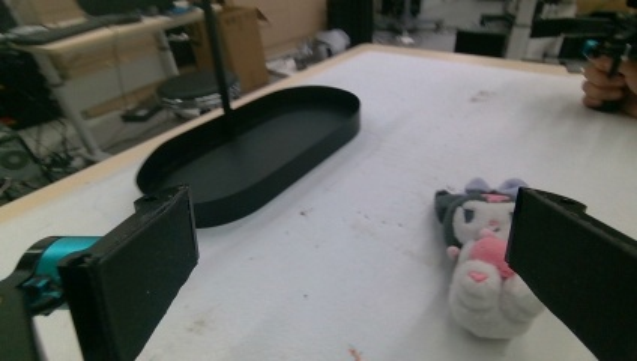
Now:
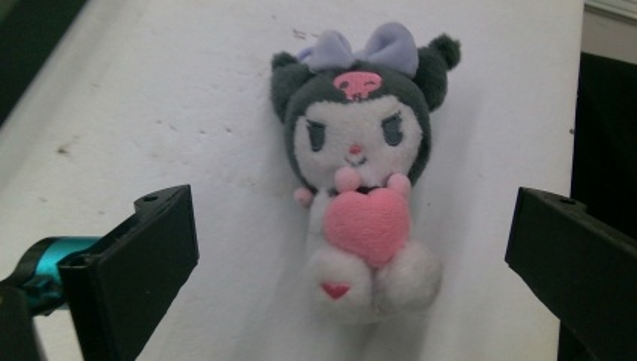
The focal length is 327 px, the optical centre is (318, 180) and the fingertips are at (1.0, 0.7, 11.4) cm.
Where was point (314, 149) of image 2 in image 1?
[467, 221]
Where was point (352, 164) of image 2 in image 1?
[490, 230]
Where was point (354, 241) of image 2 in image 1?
[491, 256]
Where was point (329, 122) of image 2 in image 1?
[477, 209]
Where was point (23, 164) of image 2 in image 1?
[281, 214]
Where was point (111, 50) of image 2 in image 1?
[339, 176]
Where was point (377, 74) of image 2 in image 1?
[506, 196]
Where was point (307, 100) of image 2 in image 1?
[464, 200]
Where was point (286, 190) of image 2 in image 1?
[433, 263]
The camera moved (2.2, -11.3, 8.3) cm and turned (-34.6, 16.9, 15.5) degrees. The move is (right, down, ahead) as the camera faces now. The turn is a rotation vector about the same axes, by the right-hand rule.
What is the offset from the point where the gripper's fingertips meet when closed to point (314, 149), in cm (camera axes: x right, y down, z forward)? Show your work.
In image 1: (467, 221)
Lens distortion: small
With the camera's turn undone = (467, 221) rotated by (34.6, -16.9, -15.5) degrees = (350, -16)
Disparity in y = -16 - 149 = -165 px
Pixels from centre = -16 - 180 = -196 px
Depth = (focal length * move down - pixels from centre * move ahead) / disparity = (327 * (-11.3) - (-196) * 8.3) / (-165) = (-3695.1 - (-1626.8)) / (-165) = -2068.3 / (-165) = 12.5 cm
Right of the camera = (x - centre x) * depth / focal length = (314 - 318) * 12.5 / 327 = -0.2 cm
Down from the camera = (y - centre y) * depth / focal length = (149 - 180) * 12.5 / 327 = -1.2 cm
Offset = (right, down, depth) - fingertips = (-0.2, -1.2, 12.5) - (1.0, 0.7, 11.4) = (-1.2, -1.9, 1.1) cm
If I closed now, would that point be between the fingertips? no
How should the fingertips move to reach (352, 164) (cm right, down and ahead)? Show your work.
In image 1: (490, 230)
Lens distortion: small
With the camera's turn undone = (490, 230) rotated by (34.6, -16.9, -15.5) degrees = (372, -11)
Disparity in y = -11 - 164 = -175 px
Pixels from centre = -11 - 180 = -191 px
Depth = (focal length * move down - pixels from centre * move ahead) / disparity = (327 * (-11.3) - (-191) * 8.3) / (-175) = (-3695.1 - (-1585.3)) / (-175) = -2109.8 / (-175) = 12.1 cm
Right of the camera = (x - centre x) * depth / focal length = (352 - 318) * 12.1 / 327 = 1.3 cm
Down from the camera = (y - centre y) * depth / focal length = (164 - 180) * 12.1 / 327 = -0.6 cm
Offset = (right, down, depth) - fingertips = (1.3, -0.6, 12.1) - (1.0, 0.7, 11.4) = (0.3, -1.3, 0.7) cm
If I closed now, would that point be between the fingertips? maybe
